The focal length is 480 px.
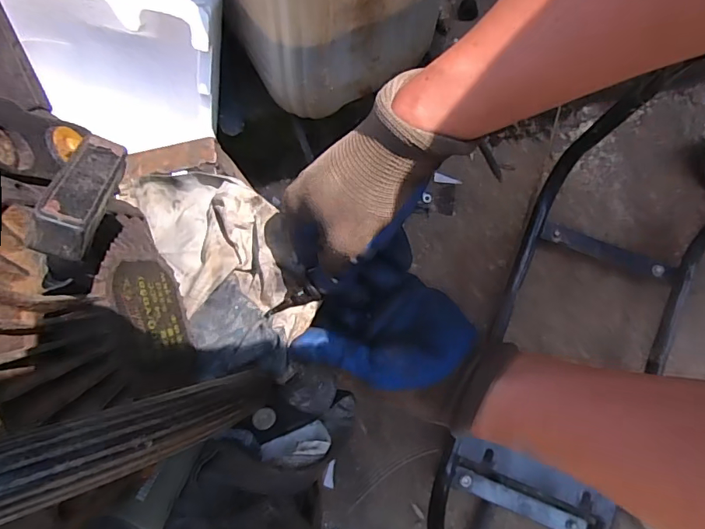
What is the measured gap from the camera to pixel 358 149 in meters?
0.261

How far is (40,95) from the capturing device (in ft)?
1.121

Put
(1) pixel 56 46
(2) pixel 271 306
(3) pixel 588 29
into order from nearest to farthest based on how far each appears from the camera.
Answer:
(3) pixel 588 29 → (2) pixel 271 306 → (1) pixel 56 46

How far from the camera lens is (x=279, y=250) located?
349mm

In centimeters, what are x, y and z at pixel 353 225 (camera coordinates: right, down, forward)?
(0.1, -2.2, 26.6)

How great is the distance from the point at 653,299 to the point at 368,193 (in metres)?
0.633

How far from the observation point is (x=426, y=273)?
2.439ft

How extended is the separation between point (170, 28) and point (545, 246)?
1.938ft

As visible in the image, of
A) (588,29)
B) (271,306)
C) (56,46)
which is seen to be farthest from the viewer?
(56,46)

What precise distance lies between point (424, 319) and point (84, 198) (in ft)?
0.736

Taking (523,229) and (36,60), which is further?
(523,229)

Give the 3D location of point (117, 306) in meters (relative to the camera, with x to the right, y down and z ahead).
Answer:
(-0.123, 0.022, 0.249)

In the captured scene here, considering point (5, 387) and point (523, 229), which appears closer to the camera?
point (5, 387)

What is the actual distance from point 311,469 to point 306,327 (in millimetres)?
92

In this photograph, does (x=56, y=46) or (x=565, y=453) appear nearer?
(x=565, y=453)

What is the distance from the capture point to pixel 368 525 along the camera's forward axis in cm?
69.2

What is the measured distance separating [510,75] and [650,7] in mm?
56

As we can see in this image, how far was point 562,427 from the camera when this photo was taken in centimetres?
25.8

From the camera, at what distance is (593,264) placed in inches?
28.77

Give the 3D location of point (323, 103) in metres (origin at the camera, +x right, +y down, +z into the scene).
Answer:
(-0.036, -0.199, 0.590)

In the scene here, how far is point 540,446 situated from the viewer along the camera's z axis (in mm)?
265

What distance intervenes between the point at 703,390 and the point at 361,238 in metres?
0.185

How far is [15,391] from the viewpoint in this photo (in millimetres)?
207
